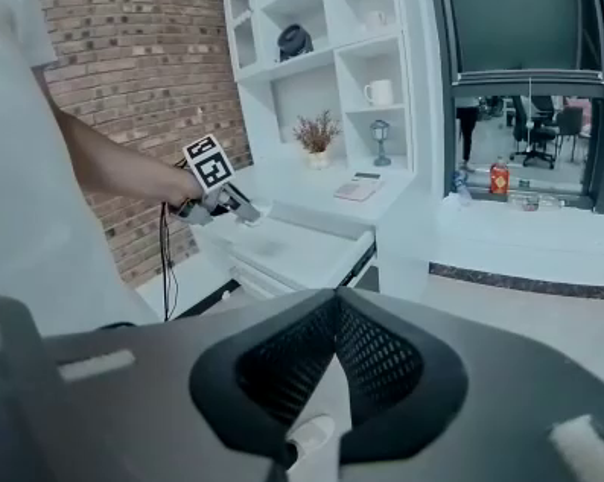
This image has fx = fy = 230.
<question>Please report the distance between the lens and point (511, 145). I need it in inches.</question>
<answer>Approximately 35.7 inches.</answer>
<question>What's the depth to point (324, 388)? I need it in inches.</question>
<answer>I'd estimate 37.2 inches.</answer>
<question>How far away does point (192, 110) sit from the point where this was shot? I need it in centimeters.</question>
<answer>Approximately 112.1 centimeters.</answer>
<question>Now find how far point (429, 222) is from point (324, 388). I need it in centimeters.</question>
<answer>Straight line: 88.7 centimeters.</answer>
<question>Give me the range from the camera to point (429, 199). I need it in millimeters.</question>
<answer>It's about 948 millimeters away.</answer>
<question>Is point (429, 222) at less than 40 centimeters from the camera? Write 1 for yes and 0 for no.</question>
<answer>0</answer>
